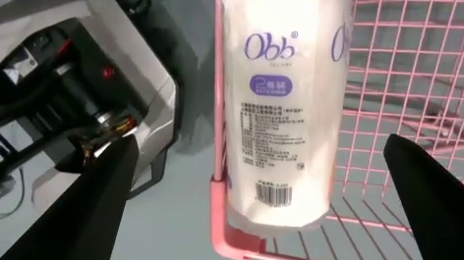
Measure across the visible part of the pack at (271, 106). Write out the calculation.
True size ≈ 7.2 cm
Edges: (224, 106), (341, 106)
Apparent size = 341 - 224 = 117 px
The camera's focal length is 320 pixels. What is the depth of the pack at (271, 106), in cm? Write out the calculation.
Distance from the camera = focal length * true size / apparent size = 320 * 7.2 / 117 = 19.7 cm
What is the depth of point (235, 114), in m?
0.207
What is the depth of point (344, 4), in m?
0.177
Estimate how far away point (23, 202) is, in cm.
115.9
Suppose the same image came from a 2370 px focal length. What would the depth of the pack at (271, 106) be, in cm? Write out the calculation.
Distance from the camera = focal length * true size / apparent size = 2370 * 7.2 / 117 = 145.8 cm
